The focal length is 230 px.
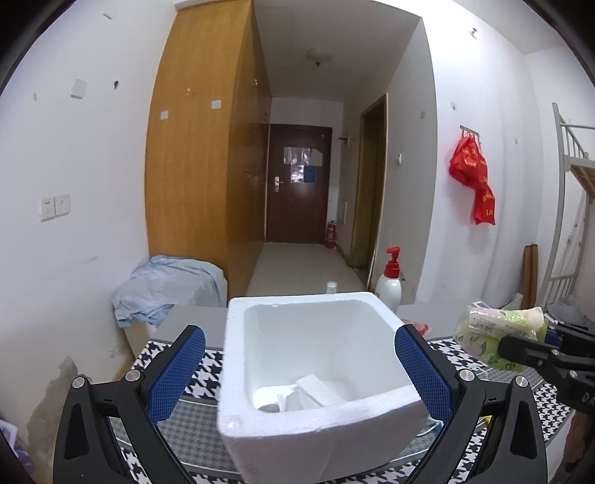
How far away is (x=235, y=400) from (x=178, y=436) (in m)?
0.199

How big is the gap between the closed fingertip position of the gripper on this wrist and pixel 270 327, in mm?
139

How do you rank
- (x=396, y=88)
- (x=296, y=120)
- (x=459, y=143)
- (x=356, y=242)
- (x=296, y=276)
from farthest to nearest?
(x=296, y=120) → (x=356, y=242) → (x=296, y=276) → (x=396, y=88) → (x=459, y=143)

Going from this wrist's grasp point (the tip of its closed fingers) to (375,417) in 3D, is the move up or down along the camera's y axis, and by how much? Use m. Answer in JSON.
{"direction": "down", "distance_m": 0.067}

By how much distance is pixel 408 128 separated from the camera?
143.2 centimetres

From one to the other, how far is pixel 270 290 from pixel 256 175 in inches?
52.41

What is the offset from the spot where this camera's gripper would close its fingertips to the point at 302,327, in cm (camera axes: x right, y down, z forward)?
(0.4, 4.8, 13.7)

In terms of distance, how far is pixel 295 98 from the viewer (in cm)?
319.6

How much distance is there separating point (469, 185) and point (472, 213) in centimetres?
21.4

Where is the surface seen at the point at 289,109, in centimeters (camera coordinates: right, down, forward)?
(-17.5, -250.7, 326.0)

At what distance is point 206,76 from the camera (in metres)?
0.996

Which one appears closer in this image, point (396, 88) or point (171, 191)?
point (171, 191)

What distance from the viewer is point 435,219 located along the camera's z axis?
4.149 ft

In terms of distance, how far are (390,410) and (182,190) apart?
1.459m

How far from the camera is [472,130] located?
3.492ft

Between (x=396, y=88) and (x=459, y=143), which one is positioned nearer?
(x=459, y=143)

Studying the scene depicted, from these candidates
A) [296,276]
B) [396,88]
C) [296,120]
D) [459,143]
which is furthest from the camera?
[296,120]

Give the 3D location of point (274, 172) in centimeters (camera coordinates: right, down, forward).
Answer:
(-41.8, -142.8, 358.9)

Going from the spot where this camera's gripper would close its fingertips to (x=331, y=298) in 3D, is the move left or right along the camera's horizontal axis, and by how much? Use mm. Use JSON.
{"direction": "right", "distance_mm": 38}

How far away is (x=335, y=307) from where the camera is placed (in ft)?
0.878

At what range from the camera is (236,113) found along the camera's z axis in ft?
3.993

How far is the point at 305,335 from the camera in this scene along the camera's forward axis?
27.2cm

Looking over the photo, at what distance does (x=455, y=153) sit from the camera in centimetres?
108.0

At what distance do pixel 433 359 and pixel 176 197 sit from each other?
1490mm

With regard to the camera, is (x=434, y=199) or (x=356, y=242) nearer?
(x=434, y=199)

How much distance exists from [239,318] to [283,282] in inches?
88.85

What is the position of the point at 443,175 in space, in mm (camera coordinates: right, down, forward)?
(908, -527, 1173)
